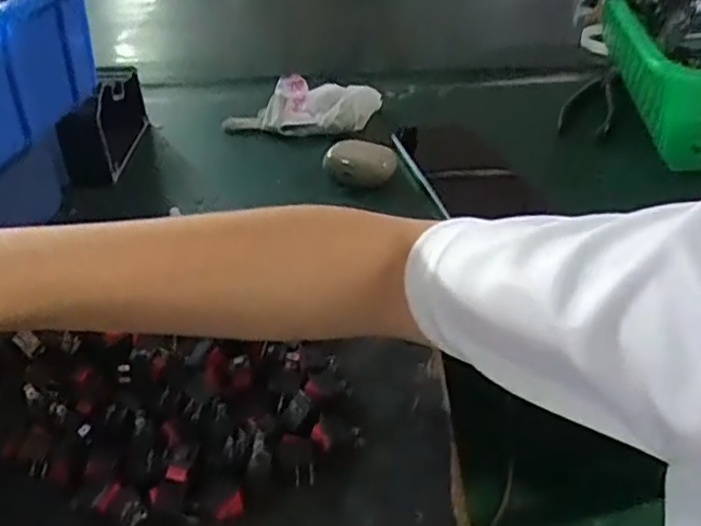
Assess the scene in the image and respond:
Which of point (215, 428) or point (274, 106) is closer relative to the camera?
point (215, 428)

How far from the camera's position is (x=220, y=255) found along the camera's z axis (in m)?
0.272

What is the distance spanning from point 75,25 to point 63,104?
5.1cm

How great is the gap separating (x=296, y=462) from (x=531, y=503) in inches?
35.65

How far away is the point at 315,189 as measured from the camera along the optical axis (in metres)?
0.550

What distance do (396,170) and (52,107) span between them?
0.844 ft

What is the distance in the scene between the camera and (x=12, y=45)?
15.08 inches

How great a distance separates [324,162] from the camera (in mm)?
556

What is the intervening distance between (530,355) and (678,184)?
1.119 feet

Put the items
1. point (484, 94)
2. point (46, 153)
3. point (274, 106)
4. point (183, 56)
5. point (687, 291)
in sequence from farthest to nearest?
point (183, 56), point (484, 94), point (274, 106), point (46, 153), point (687, 291)

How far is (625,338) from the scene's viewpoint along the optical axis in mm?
247

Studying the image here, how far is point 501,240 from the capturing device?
28.7 centimetres

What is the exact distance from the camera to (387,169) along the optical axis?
0.542 metres

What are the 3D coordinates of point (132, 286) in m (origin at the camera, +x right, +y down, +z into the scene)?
(-0.084, 0.009, 0.255)

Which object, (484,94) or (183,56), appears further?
(183,56)

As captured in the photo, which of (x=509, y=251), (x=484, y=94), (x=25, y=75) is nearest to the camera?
(x=509, y=251)

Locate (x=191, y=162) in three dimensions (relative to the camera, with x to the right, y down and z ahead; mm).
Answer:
(-139, -88, 585)

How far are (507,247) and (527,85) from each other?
46.6cm

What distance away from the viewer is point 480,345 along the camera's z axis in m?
0.298

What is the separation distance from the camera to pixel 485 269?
0.279m

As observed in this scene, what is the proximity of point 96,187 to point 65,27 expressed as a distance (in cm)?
14.8

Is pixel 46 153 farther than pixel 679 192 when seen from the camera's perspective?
No

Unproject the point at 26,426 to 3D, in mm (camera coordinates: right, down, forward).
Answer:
(-172, 87, 355)
